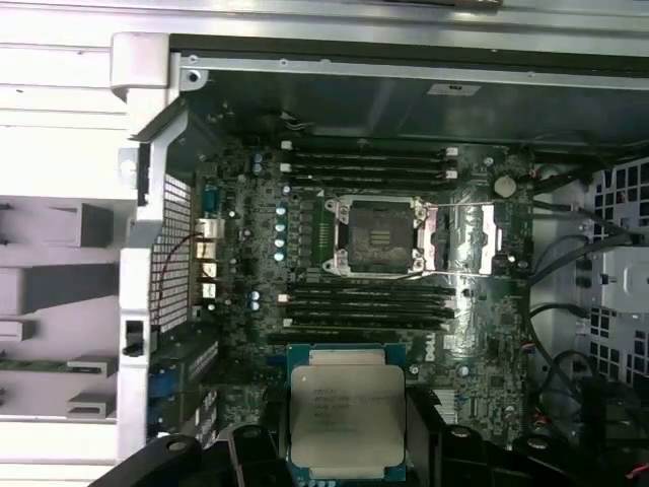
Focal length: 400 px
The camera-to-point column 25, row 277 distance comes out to 0.243 metres.
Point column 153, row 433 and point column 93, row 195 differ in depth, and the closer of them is point column 153, row 433.
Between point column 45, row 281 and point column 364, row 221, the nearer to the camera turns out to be point column 45, row 281.
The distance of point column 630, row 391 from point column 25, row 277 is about 0.426 metres.
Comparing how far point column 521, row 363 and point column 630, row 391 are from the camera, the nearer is point column 630, row 391.
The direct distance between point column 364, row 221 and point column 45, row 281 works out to 0.251 metres.
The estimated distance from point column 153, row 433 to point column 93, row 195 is 0.240 metres.
